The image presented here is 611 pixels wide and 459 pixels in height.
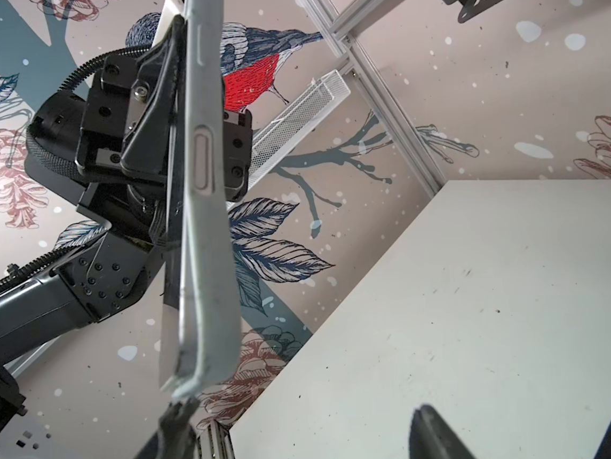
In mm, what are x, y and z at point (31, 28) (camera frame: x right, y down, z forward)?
(-479, -329, 613)

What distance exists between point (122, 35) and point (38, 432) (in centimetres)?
60.8

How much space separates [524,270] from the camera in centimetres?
52.5

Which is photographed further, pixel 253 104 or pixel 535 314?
pixel 253 104

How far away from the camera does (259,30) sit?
738mm

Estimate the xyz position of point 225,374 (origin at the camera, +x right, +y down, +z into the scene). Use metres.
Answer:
(-0.019, 0.032, 0.086)

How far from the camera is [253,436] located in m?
0.67

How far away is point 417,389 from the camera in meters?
0.51

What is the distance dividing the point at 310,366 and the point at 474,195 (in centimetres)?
45.8

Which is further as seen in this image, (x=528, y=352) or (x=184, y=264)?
(x=528, y=352)

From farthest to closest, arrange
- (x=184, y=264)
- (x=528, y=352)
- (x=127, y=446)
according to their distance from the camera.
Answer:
(x=127, y=446)
(x=528, y=352)
(x=184, y=264)

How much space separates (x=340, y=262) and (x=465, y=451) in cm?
78.3

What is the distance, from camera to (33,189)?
641mm

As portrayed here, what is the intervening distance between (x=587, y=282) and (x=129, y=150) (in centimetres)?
52.1

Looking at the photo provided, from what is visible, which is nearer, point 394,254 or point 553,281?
point 553,281

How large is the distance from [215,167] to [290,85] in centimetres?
72.8

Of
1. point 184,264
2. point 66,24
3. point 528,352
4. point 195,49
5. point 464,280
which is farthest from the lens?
point 66,24

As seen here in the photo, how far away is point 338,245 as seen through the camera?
0.85 metres

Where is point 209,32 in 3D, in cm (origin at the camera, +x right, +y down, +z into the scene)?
(-3.3, -6.3, 12.0)

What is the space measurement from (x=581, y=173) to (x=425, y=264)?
28.6 cm

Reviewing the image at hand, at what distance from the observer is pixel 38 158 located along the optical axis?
0.27 meters

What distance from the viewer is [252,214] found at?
77.9cm

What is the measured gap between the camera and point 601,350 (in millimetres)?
387
